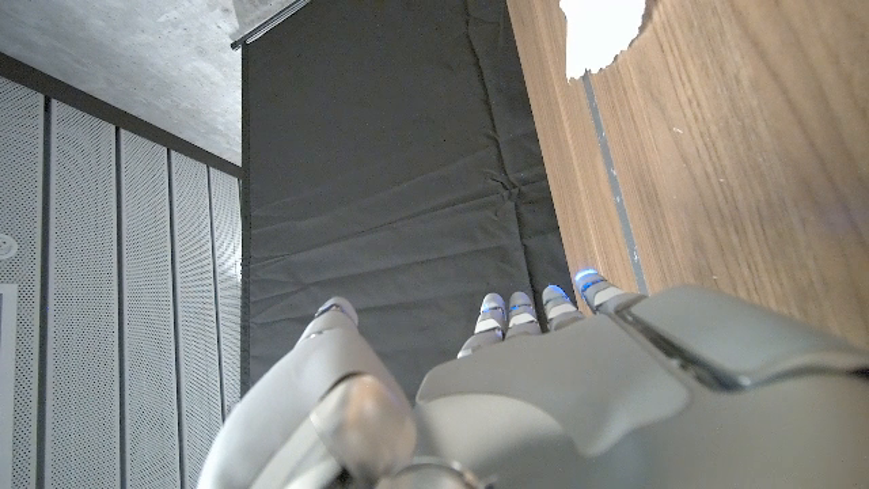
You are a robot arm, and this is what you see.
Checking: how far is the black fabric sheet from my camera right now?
Maybe 0.761 m.
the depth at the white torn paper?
Looks like 0.243 m.
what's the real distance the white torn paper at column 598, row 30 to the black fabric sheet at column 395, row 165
0.570 m
